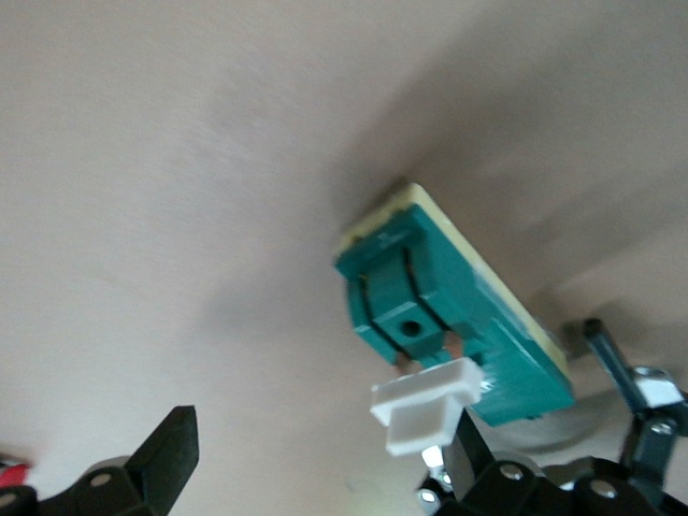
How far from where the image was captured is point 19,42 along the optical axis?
6.56 inches

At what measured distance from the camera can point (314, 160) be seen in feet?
0.56

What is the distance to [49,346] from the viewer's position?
0.967 ft

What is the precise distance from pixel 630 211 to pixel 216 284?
19.3 cm

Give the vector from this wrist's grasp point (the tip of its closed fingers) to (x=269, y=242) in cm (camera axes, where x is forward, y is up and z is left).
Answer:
(3.7, 6.8, 2.6)

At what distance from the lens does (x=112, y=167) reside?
0.19 m

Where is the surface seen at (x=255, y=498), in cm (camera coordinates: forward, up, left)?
(37.5, -21.7, 8.3)

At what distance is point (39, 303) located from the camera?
26.7 centimetres

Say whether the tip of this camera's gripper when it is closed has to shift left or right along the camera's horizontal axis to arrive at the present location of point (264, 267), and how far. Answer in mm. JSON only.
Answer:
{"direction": "left", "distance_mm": 30}

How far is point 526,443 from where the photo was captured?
0.25 m

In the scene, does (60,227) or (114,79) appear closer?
(114,79)

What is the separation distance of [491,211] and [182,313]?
0.18 meters

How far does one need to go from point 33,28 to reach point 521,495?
0.23 metres

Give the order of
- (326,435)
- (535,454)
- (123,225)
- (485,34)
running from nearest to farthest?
(485,34), (123,225), (535,454), (326,435)

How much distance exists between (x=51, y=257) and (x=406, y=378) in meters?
0.22

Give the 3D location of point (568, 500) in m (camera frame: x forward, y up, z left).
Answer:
(0.099, -0.058, -0.053)

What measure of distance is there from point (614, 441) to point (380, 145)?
216 mm

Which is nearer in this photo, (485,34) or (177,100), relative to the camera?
(485,34)

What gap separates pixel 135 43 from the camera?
158 mm

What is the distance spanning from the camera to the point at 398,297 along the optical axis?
0.493 feet

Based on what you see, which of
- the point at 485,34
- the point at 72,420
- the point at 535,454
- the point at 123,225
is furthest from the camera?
the point at 72,420

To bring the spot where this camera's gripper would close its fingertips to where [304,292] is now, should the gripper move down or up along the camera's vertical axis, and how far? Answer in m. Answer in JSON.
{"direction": "up", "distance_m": 0.043}

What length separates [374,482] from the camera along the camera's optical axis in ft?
1.03

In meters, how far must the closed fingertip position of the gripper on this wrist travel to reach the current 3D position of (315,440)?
0.15

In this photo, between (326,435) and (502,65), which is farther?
(326,435)

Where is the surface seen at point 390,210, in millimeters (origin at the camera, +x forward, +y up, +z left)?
(168, 20, -18)

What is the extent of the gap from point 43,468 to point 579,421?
516 mm
